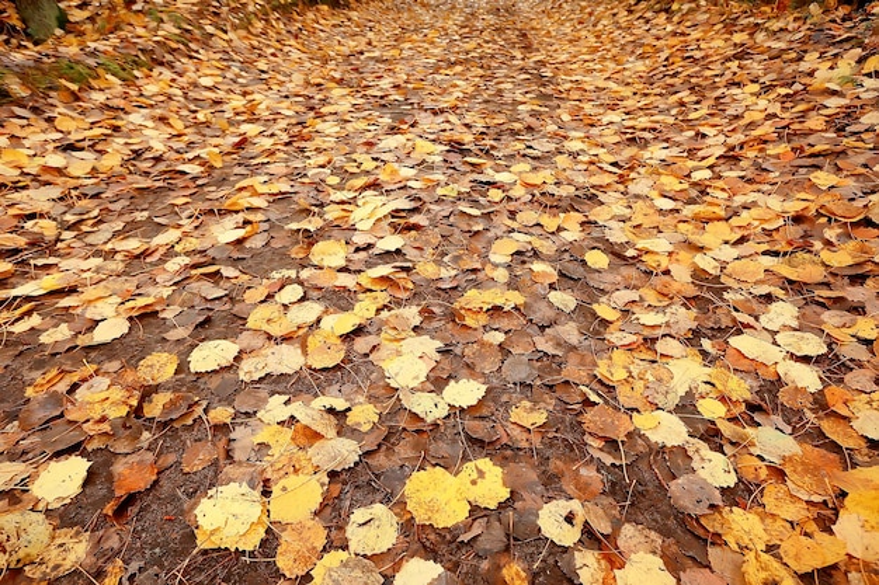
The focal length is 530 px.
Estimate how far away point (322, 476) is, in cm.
43.8
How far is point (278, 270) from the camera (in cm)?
66.4
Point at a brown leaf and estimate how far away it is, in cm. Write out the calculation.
Position in the image: (607, 422)
Edges: (580, 417), (633, 427)
Size in pixels = √((633 - 580)² + (427 - 417)²) = 54 px
True size ≈ 5.0 cm
Depth = focal length × true size / size in pixels = 530 × 5.0 / 54 = 49.1 cm
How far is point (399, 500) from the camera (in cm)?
42.9
